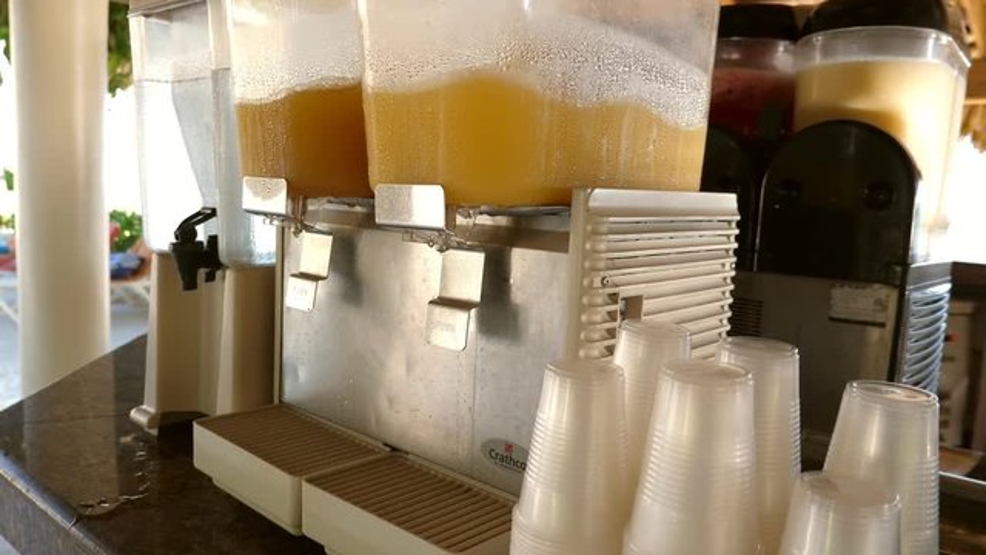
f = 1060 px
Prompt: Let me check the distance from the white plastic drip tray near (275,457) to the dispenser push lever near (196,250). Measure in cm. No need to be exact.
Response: 30 cm

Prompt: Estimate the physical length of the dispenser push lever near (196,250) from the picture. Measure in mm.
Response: 85 mm

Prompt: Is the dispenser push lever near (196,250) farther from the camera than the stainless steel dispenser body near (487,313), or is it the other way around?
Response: the dispenser push lever

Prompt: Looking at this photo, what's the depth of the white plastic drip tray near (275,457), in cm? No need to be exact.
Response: 96 cm

